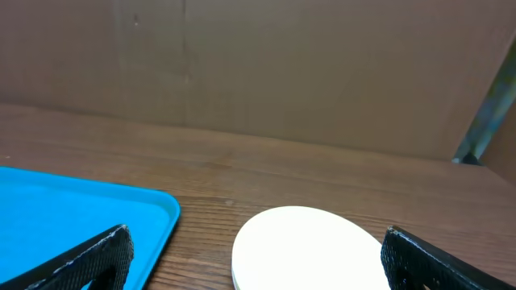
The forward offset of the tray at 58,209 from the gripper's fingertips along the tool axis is twenty centimetres.
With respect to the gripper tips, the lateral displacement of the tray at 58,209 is twenty-six centimetres to the left.
